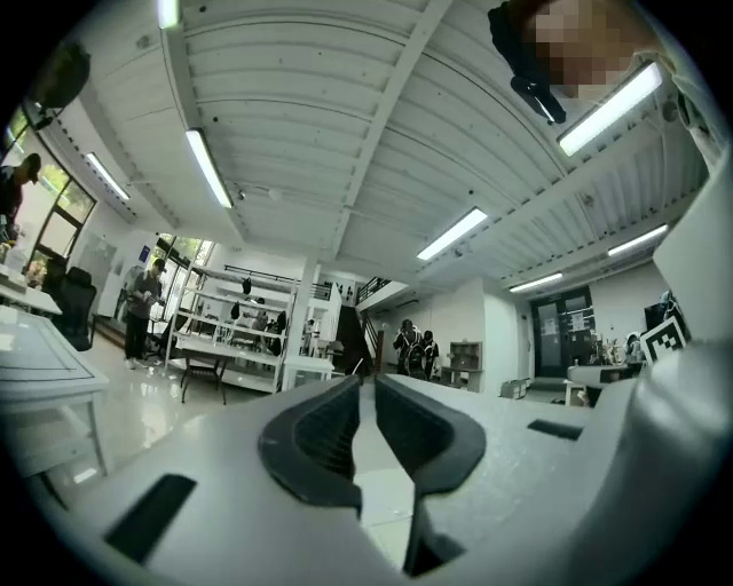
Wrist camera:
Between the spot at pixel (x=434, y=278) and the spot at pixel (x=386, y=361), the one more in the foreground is the spot at pixel (x=434, y=278).
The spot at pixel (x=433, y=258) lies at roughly 3.35 meters from the camera.
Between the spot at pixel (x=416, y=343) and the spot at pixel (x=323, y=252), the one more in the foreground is the spot at pixel (x=416, y=343).
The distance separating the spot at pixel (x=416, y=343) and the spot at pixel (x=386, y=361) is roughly 3.64 meters.
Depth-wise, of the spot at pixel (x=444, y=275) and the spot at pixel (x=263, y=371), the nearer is the spot at pixel (x=263, y=371).
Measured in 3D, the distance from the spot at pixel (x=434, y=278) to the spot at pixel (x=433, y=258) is 1.06 meters.
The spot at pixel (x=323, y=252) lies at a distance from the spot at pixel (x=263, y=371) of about 2.60 meters.
